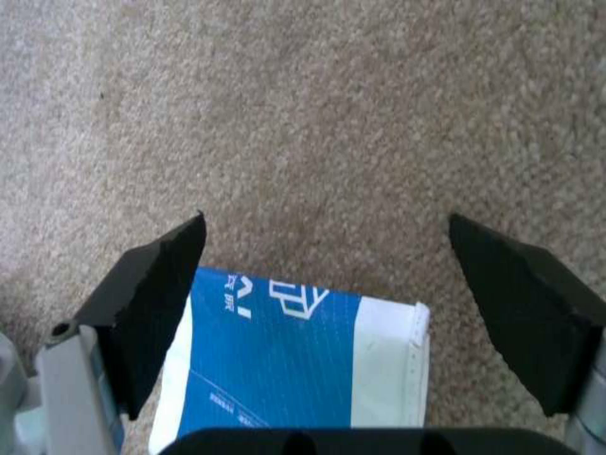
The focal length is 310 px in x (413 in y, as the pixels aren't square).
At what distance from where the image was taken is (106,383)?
0.070 metres

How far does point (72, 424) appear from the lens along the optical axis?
2.23 inches

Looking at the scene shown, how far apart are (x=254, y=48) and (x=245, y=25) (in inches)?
0.45

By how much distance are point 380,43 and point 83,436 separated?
0.138 m

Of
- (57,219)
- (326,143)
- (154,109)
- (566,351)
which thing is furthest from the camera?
(57,219)

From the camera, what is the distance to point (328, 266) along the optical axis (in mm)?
141

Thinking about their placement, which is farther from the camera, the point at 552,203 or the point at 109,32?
the point at 109,32

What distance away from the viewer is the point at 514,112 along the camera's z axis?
0.112 meters

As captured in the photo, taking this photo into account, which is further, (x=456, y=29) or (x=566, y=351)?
(x=456, y=29)

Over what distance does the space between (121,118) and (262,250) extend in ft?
0.417

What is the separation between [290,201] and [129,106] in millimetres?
128

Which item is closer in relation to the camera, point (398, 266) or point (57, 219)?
point (398, 266)

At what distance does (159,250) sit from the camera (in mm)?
94

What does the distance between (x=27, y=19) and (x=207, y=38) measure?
20.5 cm

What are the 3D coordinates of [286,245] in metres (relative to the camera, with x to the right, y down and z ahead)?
(-0.009, 0.006, 0.150)

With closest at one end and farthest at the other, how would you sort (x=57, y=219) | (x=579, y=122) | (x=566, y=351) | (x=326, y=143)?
(x=566, y=351)
(x=579, y=122)
(x=326, y=143)
(x=57, y=219)

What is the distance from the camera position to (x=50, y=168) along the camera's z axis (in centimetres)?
23.7

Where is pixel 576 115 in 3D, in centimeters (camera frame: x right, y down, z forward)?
(9.3, -2.9, 10.4)

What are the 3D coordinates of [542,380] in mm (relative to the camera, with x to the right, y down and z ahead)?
(61, 29, 78)

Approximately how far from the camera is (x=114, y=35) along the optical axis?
20.5 centimetres

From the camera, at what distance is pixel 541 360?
3.10 inches

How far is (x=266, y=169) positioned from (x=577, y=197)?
0.407ft

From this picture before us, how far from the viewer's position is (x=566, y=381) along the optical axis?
0.236 feet
